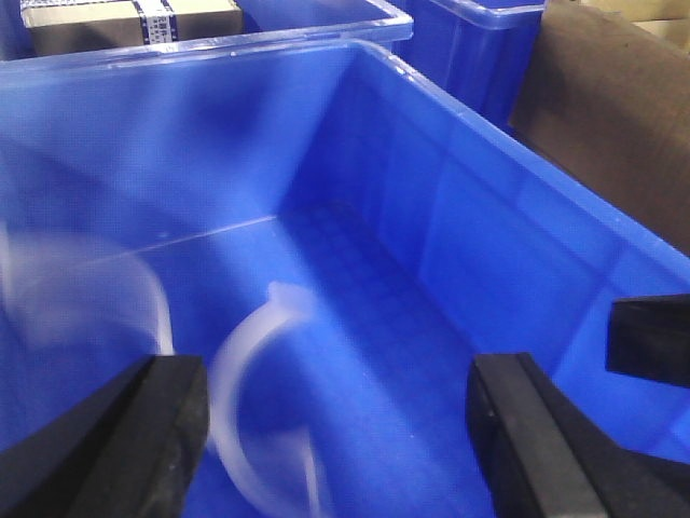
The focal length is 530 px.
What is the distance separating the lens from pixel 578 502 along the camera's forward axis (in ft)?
0.228

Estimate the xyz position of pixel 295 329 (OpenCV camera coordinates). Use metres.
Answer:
(-0.030, 0.071, 0.411)

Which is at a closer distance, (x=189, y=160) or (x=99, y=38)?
(x=189, y=160)

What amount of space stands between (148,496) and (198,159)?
384mm

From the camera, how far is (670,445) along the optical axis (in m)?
0.272

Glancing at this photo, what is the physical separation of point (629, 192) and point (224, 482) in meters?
0.429

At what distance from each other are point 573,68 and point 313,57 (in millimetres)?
287

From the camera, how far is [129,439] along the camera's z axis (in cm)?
8.5

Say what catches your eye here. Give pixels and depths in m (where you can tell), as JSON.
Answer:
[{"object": "white arc-shaped PVC pipe", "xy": [239, 362]}, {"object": "brown board", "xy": [615, 120], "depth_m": 0.507}, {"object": "cardboard box", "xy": [130, 19], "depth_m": 0.522}, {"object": "blue bin", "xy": [485, 123], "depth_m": 0.336}]

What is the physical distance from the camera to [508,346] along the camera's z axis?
36.0 cm

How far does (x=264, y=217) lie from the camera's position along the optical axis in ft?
1.652

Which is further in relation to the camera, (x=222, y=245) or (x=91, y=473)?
(x=222, y=245)

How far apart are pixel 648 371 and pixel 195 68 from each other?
33.4cm

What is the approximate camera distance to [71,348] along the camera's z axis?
38.1 cm

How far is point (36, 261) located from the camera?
409 mm

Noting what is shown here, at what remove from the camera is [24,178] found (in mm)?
373

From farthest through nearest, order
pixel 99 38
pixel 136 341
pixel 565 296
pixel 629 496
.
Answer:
pixel 99 38, pixel 136 341, pixel 565 296, pixel 629 496

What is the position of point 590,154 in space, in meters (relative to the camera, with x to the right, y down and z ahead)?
(0.256, -0.083, 0.538)
